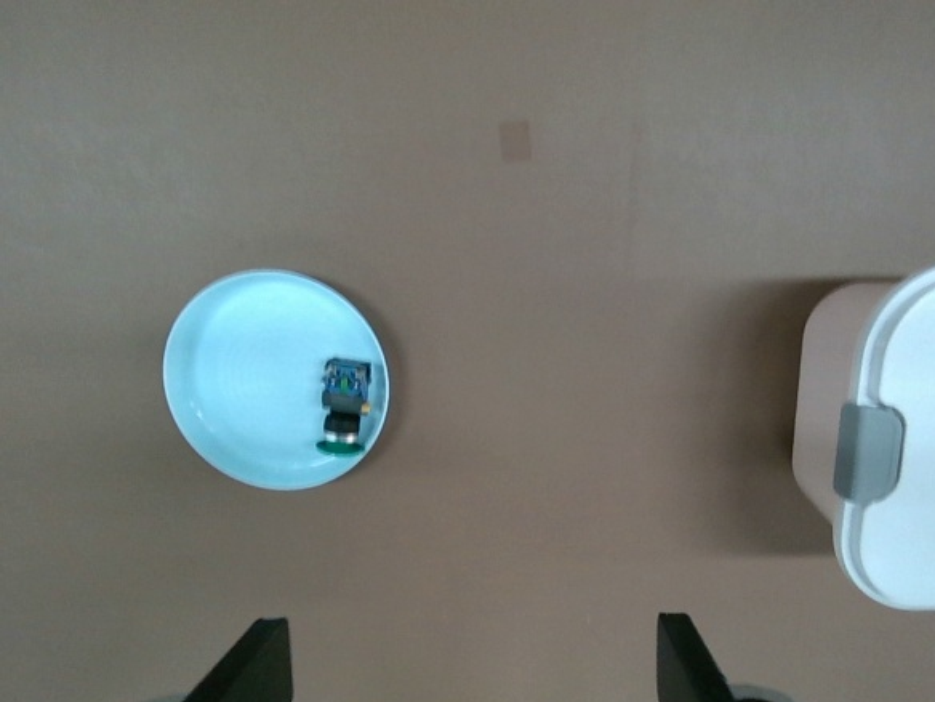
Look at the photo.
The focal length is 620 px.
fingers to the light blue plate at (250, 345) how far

0.428 meters.

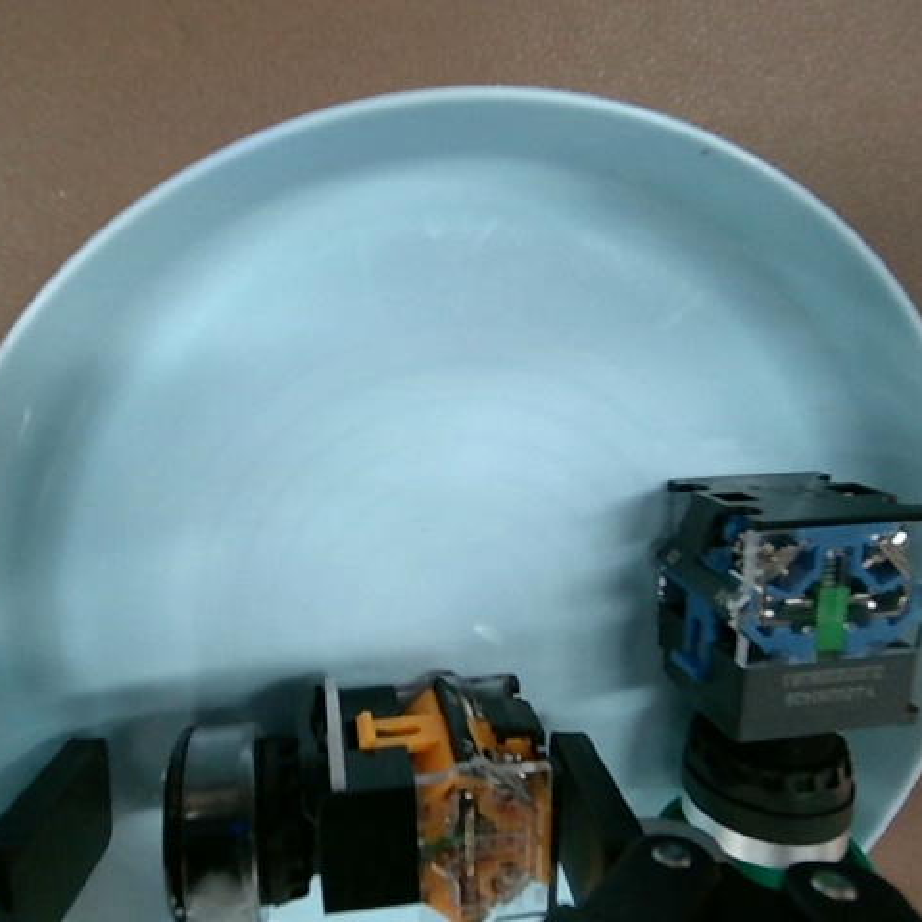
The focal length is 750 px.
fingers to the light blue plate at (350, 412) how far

0.078 meters.

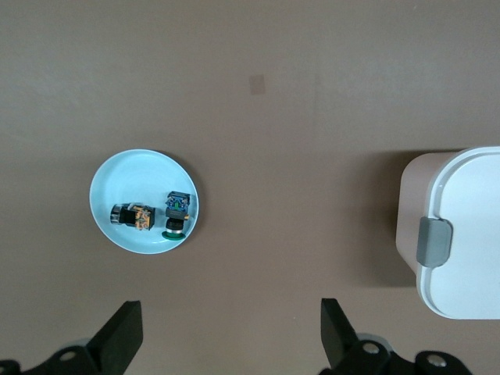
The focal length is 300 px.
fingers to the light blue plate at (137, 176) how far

0.414 meters.

